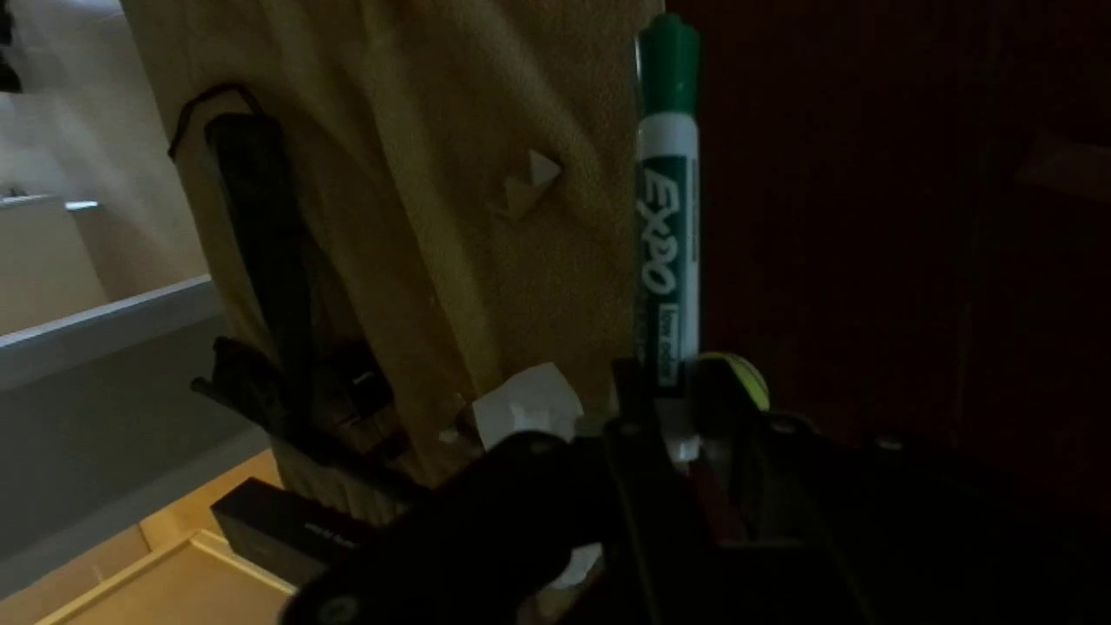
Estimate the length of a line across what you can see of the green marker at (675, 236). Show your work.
Physical span ≈ 1.6 cm
Edges: (637, 236), (697, 237)
Span in the image = √((697 − 637)² + (237 − 236)²) = 60 px
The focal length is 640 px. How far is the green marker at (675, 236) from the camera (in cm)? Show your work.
Distance = focal length × physical span ÷ span in the image = 640 × 1.6 ÷ 60 = 17.1 cm
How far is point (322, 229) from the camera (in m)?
0.598
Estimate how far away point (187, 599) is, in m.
2.884
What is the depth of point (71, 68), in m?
2.401
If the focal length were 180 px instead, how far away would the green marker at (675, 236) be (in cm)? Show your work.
Distance = focal length × physical span ÷ span in the image = 180 × 1.6 ÷ 60 = 4.8 cm
